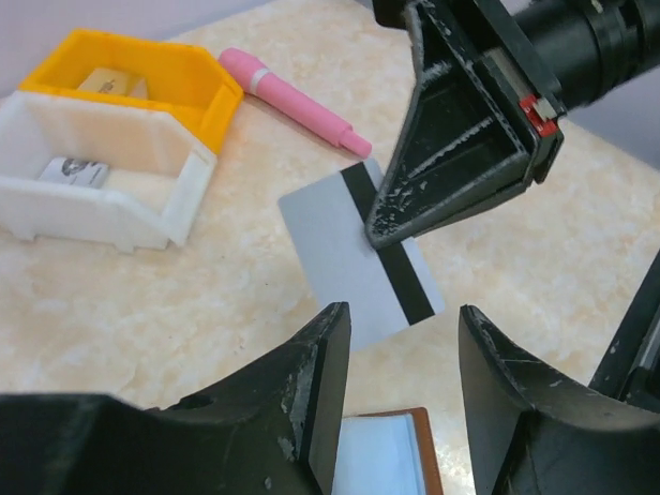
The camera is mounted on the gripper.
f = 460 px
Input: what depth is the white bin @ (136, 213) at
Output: 0.391 meters.
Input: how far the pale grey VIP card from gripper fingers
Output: 0.067 meters.
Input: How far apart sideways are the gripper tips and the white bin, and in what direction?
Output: 0.225 meters to the left.
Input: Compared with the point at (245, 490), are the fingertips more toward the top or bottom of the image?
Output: Top.
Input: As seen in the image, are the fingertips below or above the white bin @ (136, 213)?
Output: Below.
